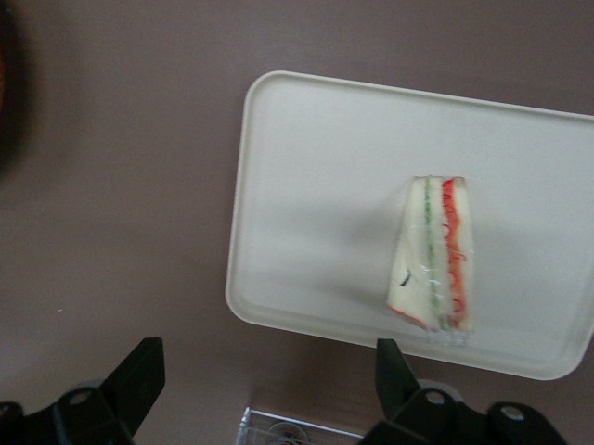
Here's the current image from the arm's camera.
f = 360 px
Point (254, 133) and point (81, 342) differ in depth, and the closer of them is point (254, 133).
From point (75, 122) to point (521, 288) it is 0.50 metres.
The distance separating point (156, 292) and point (493, 300) is roughly 0.37 metres.
The distance from the camera to point (75, 122) is 0.38 metres.
Measured from the camera, point (493, 300) is 0.37 metres away.
Between point (521, 288) and point (156, 292), the one closer to the camera is point (521, 288).
